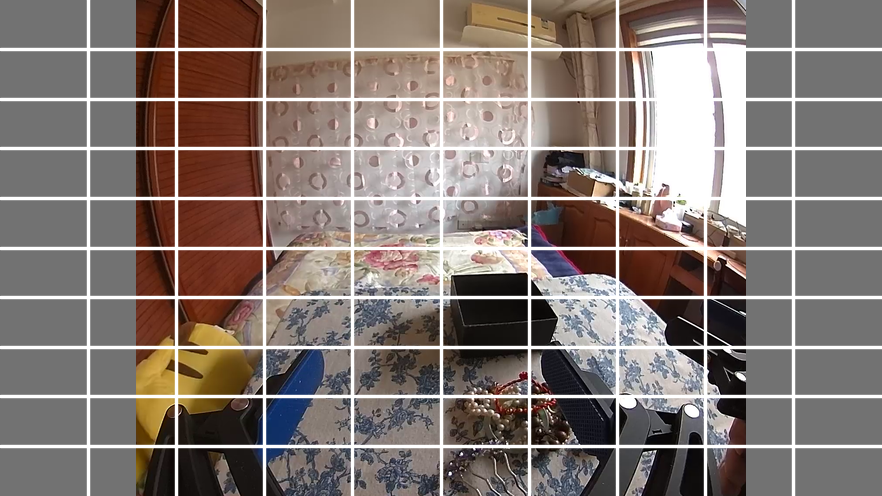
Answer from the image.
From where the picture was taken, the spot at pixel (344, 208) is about seven feet away.
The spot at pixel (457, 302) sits one foot from the camera.
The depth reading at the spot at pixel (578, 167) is seven feet.
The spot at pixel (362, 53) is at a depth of six feet.
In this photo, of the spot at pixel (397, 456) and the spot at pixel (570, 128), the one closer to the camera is the spot at pixel (397, 456).
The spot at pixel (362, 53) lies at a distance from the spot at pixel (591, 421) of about eight feet.
